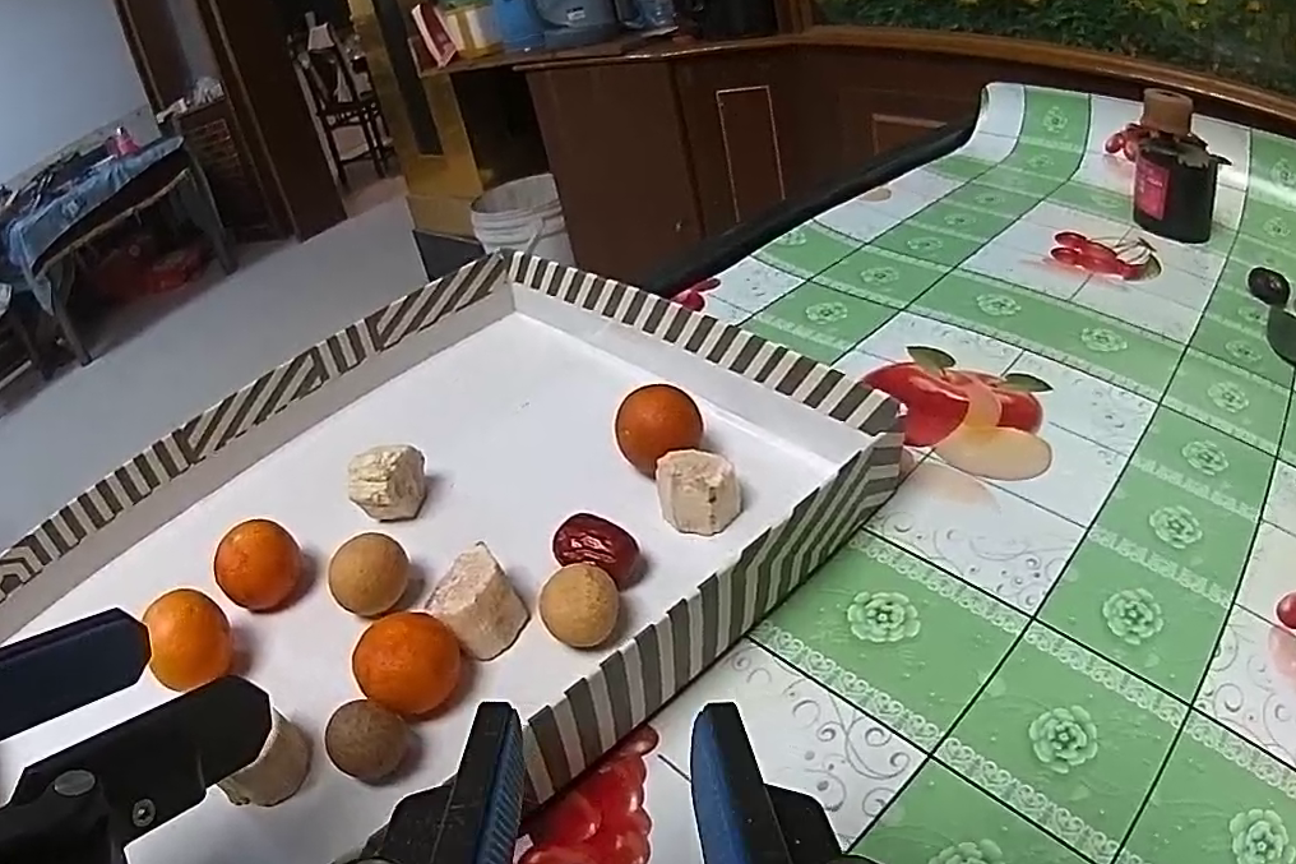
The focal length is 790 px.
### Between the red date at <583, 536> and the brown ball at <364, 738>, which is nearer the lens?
The brown ball is in front.

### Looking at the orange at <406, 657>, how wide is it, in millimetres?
Best guess: 31 millimetres.

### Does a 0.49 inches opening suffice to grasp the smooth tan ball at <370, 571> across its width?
nope

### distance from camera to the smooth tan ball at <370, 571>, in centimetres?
The smooth tan ball at <370, 571> sits about 24.5 centimetres away.

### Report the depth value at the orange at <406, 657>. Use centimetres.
It's roughly 21.2 centimetres from the lens.

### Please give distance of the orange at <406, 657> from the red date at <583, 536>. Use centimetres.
It's about 6.7 centimetres.

